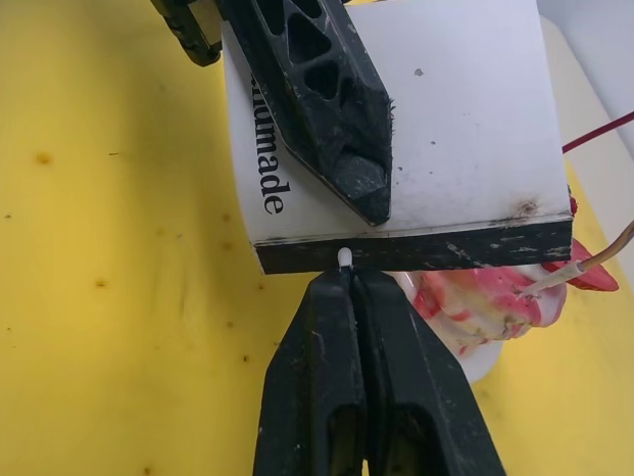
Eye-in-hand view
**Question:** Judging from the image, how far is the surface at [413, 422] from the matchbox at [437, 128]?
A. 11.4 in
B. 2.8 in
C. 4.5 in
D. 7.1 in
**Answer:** B.

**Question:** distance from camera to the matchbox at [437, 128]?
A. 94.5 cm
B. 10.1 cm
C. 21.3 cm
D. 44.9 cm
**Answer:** B.

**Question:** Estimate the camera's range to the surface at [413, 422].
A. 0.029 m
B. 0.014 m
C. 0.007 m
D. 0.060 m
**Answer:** D.

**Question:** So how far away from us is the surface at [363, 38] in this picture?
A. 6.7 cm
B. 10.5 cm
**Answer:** B.

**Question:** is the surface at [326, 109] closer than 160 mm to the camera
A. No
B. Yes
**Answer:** B.

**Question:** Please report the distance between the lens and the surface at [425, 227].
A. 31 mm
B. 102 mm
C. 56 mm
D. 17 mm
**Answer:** B.

